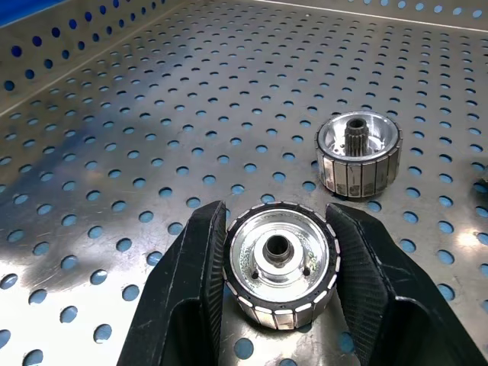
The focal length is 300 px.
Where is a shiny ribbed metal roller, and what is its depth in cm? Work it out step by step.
Pixel: (358, 144)
Edges: (358, 111), (358, 197)
Span in pixels = 197 - 111 = 86 px
True span ~ 4.0 cm
Distance from the camera = focal length * true span / span in pixels = 300 * 4.0 / 86 = 14.0 cm
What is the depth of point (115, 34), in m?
0.248
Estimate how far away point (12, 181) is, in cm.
15.1
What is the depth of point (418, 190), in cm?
13.9
